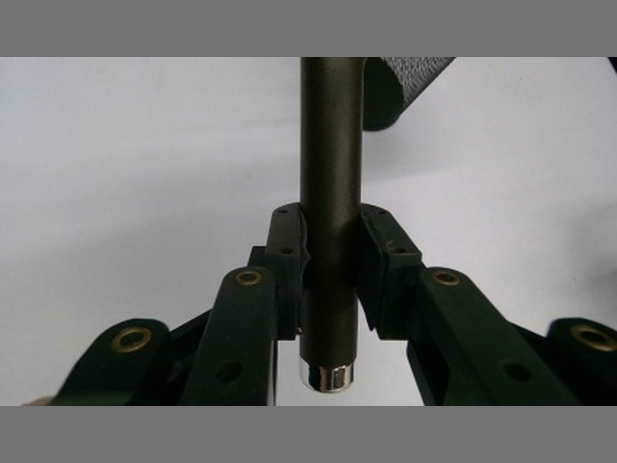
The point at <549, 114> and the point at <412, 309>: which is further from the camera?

My answer is the point at <549, 114>.

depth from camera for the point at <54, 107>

It's 18.3 centimeters away.

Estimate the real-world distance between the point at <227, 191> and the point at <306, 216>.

Estimated: 13.1 centimeters.

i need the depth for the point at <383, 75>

It's about 20.9 centimeters away.

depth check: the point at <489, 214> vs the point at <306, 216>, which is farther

The point at <489, 214> is the farther one.

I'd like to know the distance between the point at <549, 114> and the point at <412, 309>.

41.4 centimeters

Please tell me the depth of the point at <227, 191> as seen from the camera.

Estimated at 20.5 centimeters.

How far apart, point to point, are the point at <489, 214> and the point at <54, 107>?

Close to 33.1 centimeters.

